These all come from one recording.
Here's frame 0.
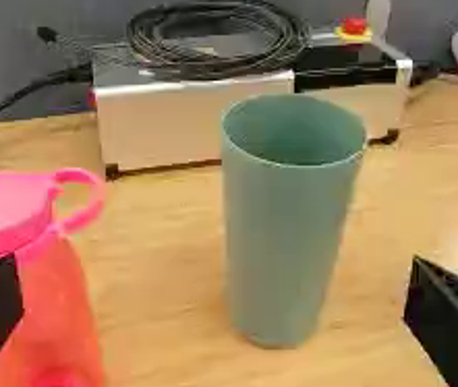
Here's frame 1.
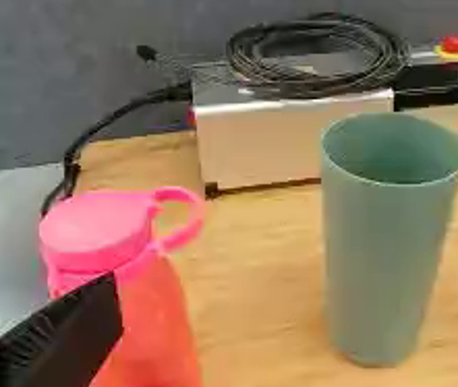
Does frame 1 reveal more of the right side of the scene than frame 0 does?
no
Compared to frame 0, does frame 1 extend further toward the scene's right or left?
left
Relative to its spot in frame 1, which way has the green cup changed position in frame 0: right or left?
left
